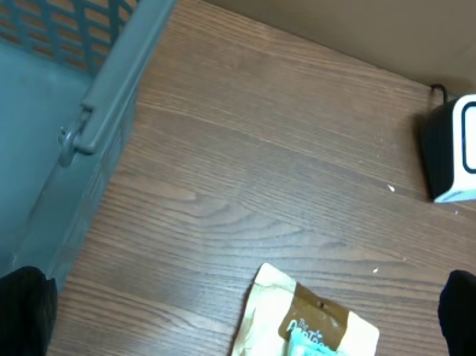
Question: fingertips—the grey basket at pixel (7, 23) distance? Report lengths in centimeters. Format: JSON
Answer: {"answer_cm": 40.6}

